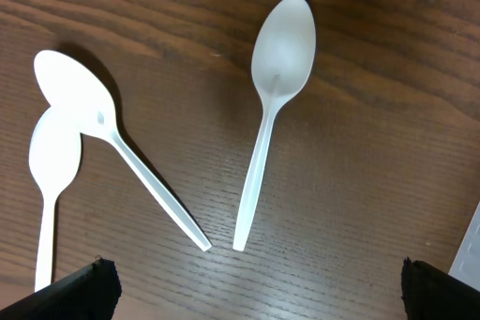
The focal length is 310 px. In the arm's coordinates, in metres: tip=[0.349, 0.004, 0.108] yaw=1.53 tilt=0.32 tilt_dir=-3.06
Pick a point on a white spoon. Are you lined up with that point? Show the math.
White spoon: pixel (54, 148)
Where the gripper would land: (262, 194)
Offset right in the picture ~ -0.147 m
Offset up in the picture ~ 0.031 m
Picture right, in the arm's axes = (cos(yaw), sin(yaw)) = (cos(1.53), sin(1.53)) = (0.041, 0.999)
Picture up, in the arm's axes = (-sin(yaw), cos(yaw)) = (-0.999, 0.041)
Move = offset right * picture right + offset up * picture up = -0.147 * (0.041, 0.999) + 0.031 * (-0.999, 0.041) = (-0.037, -0.146) m
Target = tip + move = (0.349, 0.004) + (-0.037, -0.146) = (0.312, -0.142) m
Length of the move = sqrt((-0.037)**2 + (-0.146)**2) = 0.151 m
Lined up (within 0.02 m)? 0.151 >= 0.02, so no
